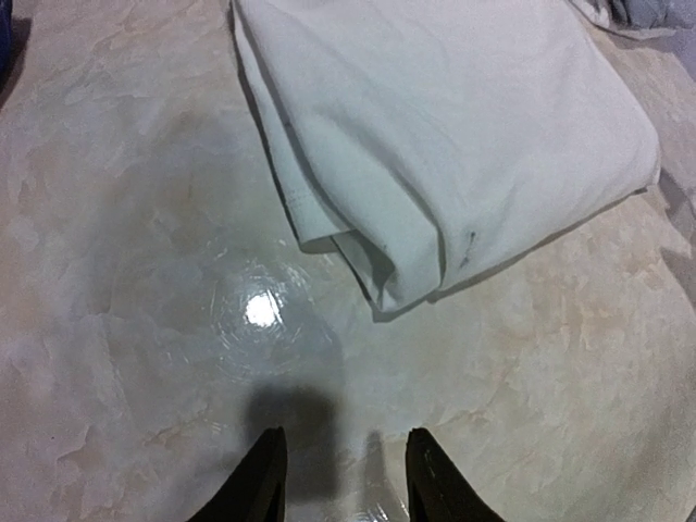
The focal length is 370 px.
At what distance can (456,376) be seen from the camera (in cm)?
15.5

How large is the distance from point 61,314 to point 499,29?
0.969ft

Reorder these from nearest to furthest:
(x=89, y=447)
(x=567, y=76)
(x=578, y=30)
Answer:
(x=89, y=447), (x=567, y=76), (x=578, y=30)

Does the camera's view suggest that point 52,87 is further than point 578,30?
No

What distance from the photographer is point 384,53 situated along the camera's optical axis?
0.16 metres

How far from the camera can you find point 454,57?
0.18 metres

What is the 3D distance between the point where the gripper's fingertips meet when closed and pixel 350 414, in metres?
0.05

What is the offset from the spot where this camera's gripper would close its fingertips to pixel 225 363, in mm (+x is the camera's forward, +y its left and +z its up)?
(47, 48, 9)

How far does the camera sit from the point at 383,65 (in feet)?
0.51

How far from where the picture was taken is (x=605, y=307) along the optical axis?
7.21 inches

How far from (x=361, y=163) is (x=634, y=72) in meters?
0.39

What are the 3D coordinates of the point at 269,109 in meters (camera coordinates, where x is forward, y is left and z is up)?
(0.152, 0.034, 0.064)

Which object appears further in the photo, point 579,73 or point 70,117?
point 579,73

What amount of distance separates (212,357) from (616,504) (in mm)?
243

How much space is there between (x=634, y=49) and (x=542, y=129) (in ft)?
1.19

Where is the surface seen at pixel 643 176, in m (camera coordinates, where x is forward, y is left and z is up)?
(0.187, -0.197, 0.052)

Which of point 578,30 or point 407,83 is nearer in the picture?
point 407,83

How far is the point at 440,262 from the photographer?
0.444ft

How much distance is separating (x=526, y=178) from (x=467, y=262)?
0.04m

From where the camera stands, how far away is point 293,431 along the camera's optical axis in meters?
0.14

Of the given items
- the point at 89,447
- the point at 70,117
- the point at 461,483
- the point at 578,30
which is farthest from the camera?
the point at 578,30

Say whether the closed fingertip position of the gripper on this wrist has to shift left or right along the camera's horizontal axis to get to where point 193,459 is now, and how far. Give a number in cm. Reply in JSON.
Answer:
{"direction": "left", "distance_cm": 6.1}

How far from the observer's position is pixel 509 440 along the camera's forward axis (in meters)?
0.15

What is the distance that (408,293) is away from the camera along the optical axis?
136 mm

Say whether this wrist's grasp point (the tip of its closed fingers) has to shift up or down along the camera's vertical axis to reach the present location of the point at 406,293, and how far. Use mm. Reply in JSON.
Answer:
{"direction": "up", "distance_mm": 39}

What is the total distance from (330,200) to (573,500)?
0.20m

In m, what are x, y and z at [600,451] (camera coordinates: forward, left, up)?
(0.156, -0.145, -0.112)
